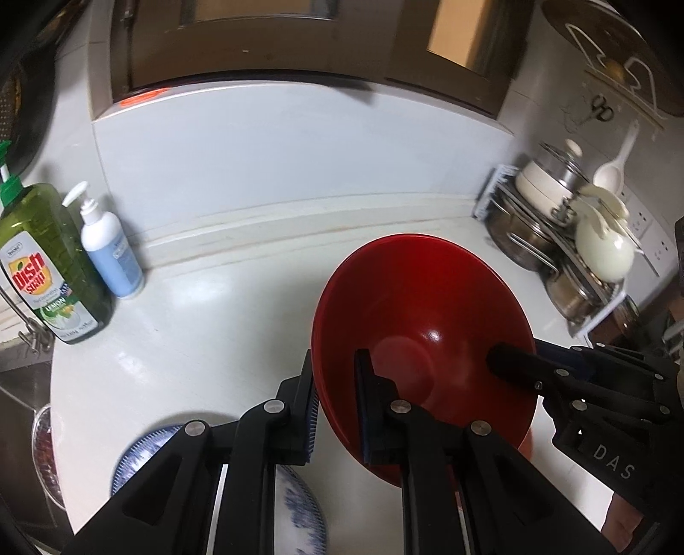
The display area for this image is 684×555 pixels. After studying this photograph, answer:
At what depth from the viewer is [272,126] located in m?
0.270

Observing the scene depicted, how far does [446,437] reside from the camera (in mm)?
65

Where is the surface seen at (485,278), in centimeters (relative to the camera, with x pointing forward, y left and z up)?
(12.6, -7.9, 0.6)

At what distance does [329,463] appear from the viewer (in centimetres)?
22.0

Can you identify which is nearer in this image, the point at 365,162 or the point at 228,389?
the point at 228,389

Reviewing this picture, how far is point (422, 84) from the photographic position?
33.6cm

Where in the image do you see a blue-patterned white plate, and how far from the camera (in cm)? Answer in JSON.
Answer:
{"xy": [299, 508], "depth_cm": 16.9}

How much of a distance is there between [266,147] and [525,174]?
517 millimetres

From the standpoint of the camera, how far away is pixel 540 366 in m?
0.082

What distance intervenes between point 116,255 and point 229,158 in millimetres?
187

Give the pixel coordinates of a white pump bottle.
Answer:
[109,252]

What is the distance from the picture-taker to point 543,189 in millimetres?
383

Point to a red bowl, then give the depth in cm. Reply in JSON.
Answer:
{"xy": [423, 316], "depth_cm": 15.0}

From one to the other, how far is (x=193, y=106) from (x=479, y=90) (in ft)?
1.738

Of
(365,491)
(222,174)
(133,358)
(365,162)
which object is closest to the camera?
(365,491)

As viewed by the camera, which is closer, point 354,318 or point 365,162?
point 354,318

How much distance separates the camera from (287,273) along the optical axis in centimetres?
36.7

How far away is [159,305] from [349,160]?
13.39 inches

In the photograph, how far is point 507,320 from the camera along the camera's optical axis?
0.119 meters

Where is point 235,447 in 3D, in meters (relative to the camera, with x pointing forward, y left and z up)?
(0.057, 0.027, -0.042)
